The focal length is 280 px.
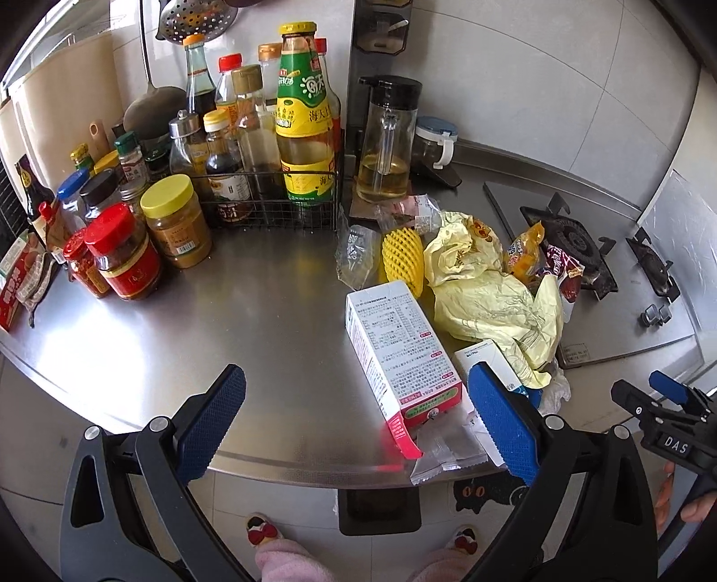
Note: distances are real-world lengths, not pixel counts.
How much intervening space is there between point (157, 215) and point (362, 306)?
24.9cm

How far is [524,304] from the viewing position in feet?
0.80

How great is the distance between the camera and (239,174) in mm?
290

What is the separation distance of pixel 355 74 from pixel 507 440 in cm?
56.7

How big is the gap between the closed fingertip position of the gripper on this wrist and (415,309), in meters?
0.12

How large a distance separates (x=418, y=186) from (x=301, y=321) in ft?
1.08

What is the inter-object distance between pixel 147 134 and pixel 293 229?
0.31 meters

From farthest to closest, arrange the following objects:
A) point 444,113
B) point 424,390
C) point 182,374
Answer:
point 444,113, point 182,374, point 424,390

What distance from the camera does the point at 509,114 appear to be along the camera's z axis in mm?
452

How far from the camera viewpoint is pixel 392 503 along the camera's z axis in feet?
1.94

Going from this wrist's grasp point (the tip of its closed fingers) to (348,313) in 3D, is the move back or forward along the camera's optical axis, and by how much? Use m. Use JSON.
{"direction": "forward", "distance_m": 0.120}

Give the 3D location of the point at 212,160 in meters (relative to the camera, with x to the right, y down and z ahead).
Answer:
(-0.183, -0.159, 0.283)

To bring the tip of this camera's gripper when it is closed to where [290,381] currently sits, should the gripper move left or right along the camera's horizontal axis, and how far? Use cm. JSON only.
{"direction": "left", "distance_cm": 6.6}

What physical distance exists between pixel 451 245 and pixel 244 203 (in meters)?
0.27

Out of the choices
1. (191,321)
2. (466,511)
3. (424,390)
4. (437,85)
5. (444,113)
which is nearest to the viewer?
(424,390)

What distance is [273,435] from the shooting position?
0.707 feet

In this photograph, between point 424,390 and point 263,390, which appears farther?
point 263,390

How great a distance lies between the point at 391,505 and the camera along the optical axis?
1.934 feet

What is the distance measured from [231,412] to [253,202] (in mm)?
294

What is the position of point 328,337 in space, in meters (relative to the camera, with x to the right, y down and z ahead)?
(-0.031, 0.051, 0.280)

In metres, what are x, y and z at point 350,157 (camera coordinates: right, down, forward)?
(-0.015, -0.221, 0.431)

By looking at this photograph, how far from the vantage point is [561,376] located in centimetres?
24.4

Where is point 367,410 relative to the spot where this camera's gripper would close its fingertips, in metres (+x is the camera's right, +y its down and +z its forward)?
(0.008, 0.078, 0.107)

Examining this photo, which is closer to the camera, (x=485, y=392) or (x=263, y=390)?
(x=485, y=392)

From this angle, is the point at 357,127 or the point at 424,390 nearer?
the point at 424,390

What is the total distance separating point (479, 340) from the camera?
10.20 inches

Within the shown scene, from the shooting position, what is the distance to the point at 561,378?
0.24 metres
